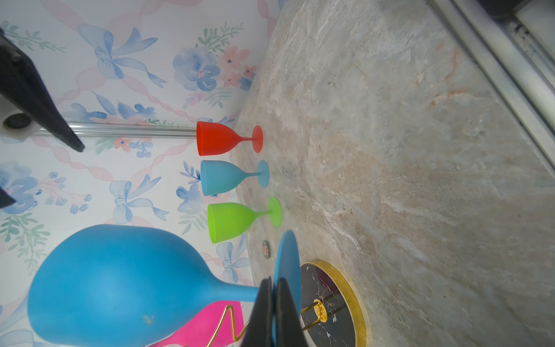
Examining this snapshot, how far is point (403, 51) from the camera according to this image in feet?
0.73

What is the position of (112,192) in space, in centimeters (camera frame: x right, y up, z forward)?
(-53.6, -4.7, 64.6)

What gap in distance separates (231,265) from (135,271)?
646mm

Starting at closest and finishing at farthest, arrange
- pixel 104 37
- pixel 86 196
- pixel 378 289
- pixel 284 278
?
pixel 284 278 → pixel 378 289 → pixel 104 37 → pixel 86 196

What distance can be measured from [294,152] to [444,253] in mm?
285

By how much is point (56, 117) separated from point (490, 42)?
0.34m

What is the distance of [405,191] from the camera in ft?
0.76

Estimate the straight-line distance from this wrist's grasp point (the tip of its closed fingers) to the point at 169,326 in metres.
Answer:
0.08

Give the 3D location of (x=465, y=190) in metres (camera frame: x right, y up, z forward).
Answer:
(0.184, -0.012, 0.186)

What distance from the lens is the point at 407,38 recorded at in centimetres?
21.9

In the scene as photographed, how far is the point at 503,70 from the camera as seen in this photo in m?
0.16

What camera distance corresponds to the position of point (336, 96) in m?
0.31

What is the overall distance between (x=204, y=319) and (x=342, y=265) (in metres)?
0.25

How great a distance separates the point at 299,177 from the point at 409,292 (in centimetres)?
24.6

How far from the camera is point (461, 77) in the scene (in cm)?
18.2

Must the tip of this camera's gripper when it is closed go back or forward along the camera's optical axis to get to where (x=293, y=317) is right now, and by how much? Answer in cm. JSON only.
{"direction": "back", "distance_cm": 2.7}

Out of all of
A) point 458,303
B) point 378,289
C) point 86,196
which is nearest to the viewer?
point 458,303

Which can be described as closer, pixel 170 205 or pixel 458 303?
pixel 458 303

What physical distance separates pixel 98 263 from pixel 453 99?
1.047ft

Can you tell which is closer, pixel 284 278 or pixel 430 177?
pixel 284 278

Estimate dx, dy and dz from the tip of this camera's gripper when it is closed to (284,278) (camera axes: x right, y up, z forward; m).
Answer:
(0.005, 0.005, -0.003)

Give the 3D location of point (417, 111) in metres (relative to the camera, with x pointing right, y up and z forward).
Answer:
(0.159, 0.068, 0.215)

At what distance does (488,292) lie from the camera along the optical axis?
17.7 centimetres

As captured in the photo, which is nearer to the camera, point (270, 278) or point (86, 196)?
point (270, 278)

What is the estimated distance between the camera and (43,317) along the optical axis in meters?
0.11

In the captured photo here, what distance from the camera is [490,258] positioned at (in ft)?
0.57

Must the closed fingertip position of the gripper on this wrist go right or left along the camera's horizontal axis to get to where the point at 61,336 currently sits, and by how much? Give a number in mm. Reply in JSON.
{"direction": "left", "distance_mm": 124}
